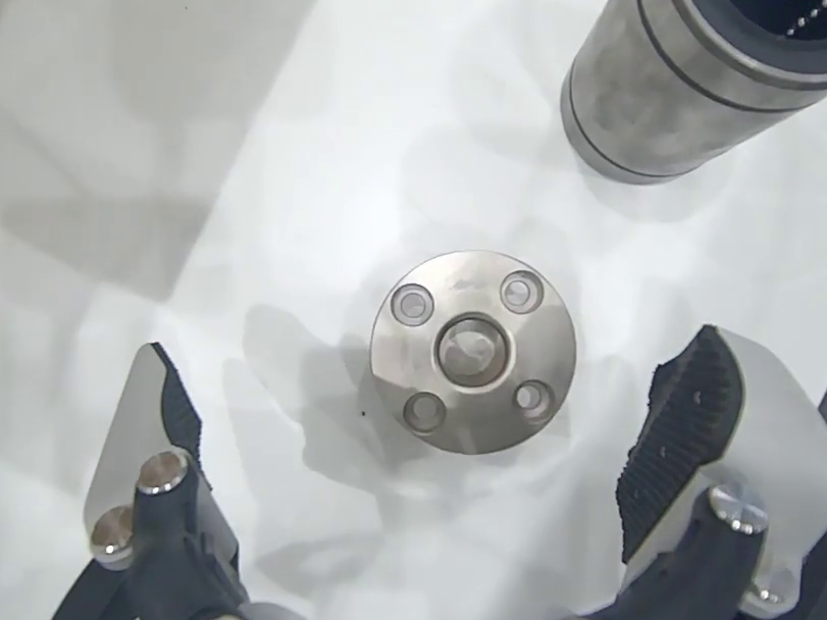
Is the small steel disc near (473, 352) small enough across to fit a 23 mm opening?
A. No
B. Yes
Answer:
A
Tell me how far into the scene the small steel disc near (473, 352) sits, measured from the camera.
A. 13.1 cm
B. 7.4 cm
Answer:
A
